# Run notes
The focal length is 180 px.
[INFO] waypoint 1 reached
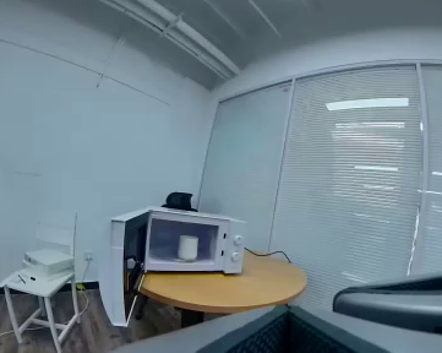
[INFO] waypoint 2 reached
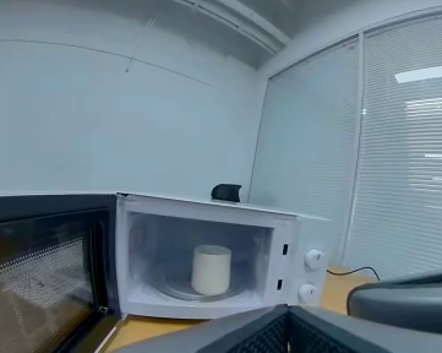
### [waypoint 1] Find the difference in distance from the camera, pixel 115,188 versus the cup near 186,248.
Pixel 115,188 sits 1.27 m further back.

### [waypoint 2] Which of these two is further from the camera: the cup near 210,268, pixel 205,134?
Farther: pixel 205,134

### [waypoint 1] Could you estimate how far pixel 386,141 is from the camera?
Depth: 0.95 m.

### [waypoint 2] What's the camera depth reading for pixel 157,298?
Somewhere near 0.36 m.

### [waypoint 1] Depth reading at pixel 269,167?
1.69 m from the camera.

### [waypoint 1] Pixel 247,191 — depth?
Maybe 1.84 m.

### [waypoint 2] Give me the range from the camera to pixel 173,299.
The camera is 0.36 m from pixel 173,299.

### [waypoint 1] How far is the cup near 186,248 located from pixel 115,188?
I'd say 1.63 m.

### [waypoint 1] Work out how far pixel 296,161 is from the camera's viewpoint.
1.48 m.

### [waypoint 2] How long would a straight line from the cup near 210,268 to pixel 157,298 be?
Roughly 0.14 m.

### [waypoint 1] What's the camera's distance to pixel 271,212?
Pixel 271,212 sits about 1.56 m away.

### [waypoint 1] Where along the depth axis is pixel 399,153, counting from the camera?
Roughly 0.86 m from the viewpoint.

